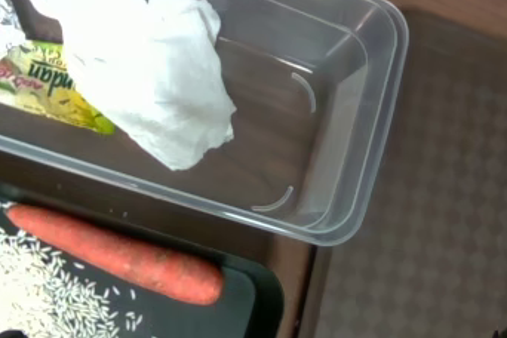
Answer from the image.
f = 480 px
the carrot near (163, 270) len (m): 0.131
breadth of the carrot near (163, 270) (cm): 2.2
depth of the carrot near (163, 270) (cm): 28.4
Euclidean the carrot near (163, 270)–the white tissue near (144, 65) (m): 0.123
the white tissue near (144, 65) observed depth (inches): 11.4
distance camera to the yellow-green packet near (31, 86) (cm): 29.0
